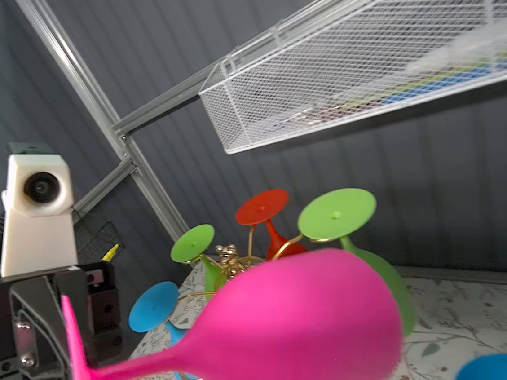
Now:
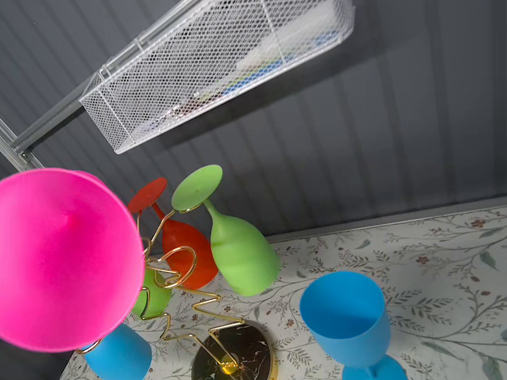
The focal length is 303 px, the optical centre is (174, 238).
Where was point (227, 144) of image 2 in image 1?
[355, 157]
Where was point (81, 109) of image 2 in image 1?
[193, 100]
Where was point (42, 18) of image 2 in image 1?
[170, 0]
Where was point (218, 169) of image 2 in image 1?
[367, 196]
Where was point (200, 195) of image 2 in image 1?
[340, 225]
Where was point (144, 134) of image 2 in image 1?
[264, 136]
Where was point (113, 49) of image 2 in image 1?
[241, 35]
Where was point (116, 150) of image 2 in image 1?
[227, 149]
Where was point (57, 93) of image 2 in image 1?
[169, 79]
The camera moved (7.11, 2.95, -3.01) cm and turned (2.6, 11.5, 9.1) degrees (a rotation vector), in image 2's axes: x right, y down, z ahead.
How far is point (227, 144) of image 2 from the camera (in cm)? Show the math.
In image 1: (355, 157)
Lens distortion: small, but non-square pixels can throw off triangulation
Depth ≈ 61.1 cm
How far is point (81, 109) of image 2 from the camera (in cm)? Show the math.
In image 1: (193, 100)
Lens distortion: small, but non-square pixels can throw off triangulation
Depth ≈ 68.8 cm
